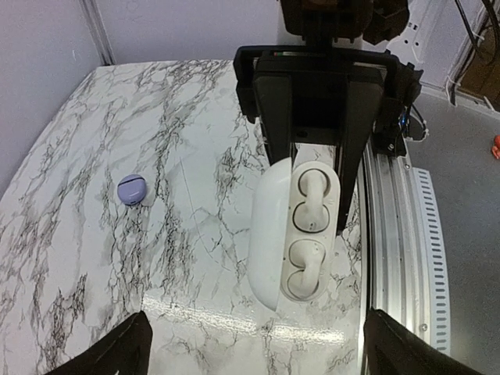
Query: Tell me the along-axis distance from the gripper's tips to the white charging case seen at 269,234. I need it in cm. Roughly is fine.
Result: 2 cm
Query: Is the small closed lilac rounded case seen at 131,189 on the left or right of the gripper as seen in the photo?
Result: left
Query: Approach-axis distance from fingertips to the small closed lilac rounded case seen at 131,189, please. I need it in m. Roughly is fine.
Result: 0.28 m
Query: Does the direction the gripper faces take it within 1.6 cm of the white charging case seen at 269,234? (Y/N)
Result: N
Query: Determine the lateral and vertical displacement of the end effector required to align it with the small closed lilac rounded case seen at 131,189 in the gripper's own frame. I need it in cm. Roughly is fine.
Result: left 19 cm, then down 6 cm
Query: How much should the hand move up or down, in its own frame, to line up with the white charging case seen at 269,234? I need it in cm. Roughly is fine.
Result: up 3 cm
